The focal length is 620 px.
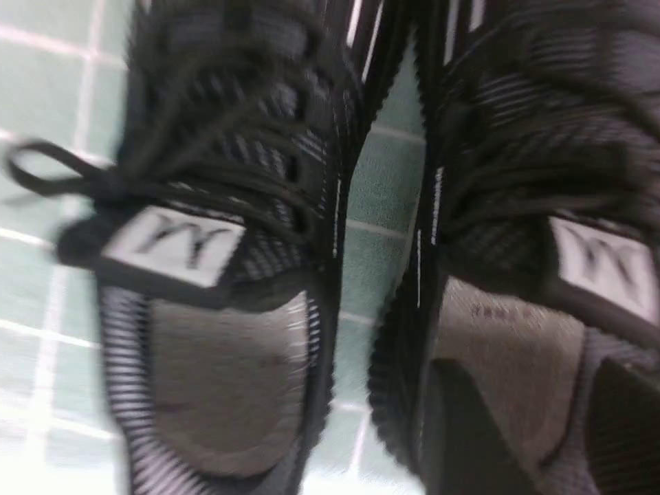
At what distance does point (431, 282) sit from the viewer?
0.194 meters

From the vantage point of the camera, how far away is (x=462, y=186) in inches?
7.15

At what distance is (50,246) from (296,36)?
149mm

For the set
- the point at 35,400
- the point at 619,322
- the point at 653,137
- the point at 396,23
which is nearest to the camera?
the point at 619,322

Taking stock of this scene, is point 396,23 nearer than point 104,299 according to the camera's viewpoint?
No

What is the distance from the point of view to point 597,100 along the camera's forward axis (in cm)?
17.3

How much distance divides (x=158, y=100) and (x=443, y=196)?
88 mm

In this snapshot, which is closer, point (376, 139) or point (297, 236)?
point (297, 236)

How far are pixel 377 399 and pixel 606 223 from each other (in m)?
0.134

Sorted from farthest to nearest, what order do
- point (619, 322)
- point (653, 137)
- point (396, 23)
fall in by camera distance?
1. point (396, 23)
2. point (653, 137)
3. point (619, 322)

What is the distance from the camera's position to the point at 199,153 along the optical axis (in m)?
0.158

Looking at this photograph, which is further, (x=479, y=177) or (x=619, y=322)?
(x=479, y=177)

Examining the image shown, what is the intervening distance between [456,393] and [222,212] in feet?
0.257

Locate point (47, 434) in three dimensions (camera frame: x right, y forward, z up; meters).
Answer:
(-0.127, 0.271, -0.084)

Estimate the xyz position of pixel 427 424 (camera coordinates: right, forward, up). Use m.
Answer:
(0.016, 0.106, -0.030)

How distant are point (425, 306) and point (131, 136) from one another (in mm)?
103

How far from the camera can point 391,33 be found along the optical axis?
0.235m

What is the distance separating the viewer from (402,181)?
255mm

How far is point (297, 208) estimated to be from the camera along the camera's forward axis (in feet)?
0.539

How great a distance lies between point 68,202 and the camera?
0.835 feet

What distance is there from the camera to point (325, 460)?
27.4cm

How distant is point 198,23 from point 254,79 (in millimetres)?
23

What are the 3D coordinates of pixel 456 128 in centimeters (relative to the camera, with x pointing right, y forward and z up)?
(3.9, 19.4, 3.6)
